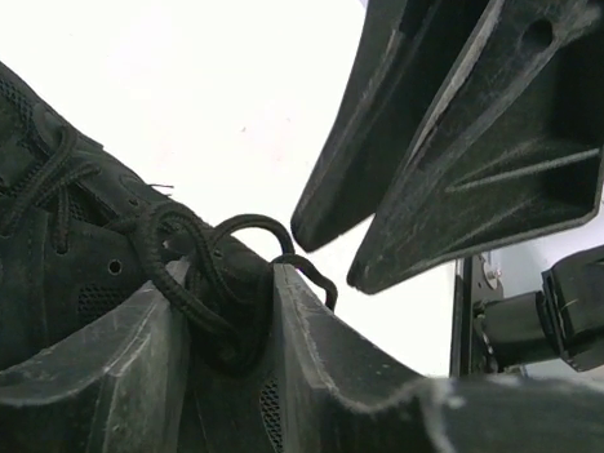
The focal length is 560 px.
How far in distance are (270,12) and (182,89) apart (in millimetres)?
157

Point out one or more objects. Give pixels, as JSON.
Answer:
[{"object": "black laces", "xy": [194, 248]}]

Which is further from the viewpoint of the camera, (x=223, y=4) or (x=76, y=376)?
(x=223, y=4)

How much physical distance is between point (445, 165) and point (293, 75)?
30.5 centimetres

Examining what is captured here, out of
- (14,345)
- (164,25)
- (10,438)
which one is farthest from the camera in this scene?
(164,25)

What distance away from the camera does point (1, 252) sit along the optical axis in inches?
5.75

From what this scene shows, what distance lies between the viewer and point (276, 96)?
1.343ft

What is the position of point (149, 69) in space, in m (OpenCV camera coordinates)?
(-0.087, -0.090, 0.309)

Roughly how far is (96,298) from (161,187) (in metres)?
0.136

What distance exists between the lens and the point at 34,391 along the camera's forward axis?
0.063m

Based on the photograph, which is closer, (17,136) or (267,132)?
(17,136)

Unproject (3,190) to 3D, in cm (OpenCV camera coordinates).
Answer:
(-8.4, -1.0, 15.0)

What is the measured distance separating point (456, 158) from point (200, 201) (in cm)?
17.9

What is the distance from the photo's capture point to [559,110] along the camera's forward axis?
6.85 inches

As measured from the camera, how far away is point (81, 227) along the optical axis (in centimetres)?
15.7

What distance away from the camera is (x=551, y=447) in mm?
33

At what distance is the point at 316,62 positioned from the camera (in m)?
0.480

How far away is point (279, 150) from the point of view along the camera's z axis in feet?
1.270
